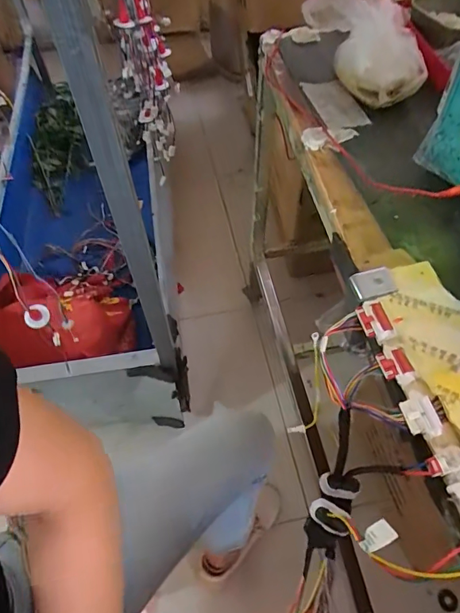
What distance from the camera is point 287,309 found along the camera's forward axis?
1.418 metres

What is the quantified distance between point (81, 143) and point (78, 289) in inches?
24.95

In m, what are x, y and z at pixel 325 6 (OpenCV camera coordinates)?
(0.146, -0.459, 0.674)

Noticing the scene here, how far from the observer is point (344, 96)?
2.096 feet

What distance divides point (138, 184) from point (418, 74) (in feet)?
3.373

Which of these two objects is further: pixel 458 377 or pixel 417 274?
pixel 417 274

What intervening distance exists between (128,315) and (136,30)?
628 mm

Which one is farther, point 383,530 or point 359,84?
point 359,84

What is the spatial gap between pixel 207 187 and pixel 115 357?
72.6 cm

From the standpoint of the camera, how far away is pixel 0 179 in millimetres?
1172

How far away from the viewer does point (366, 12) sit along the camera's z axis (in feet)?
2.113

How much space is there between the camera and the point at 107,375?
87.4 cm

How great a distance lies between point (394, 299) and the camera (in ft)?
1.382

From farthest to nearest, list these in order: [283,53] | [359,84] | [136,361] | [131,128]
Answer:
[131,128] > [136,361] > [283,53] > [359,84]

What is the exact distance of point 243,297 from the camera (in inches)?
55.08

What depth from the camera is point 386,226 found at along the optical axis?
0.502m

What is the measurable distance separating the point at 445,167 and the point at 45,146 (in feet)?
4.322

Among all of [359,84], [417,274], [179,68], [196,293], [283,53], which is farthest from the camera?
[179,68]

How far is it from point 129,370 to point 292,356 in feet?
1.270

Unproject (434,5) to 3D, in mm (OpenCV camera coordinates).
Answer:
(319, -470, 688)

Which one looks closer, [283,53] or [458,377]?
[458,377]

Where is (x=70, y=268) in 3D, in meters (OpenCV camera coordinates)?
(-0.443, -0.106, 1.219)

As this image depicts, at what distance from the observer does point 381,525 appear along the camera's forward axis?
14.26 inches
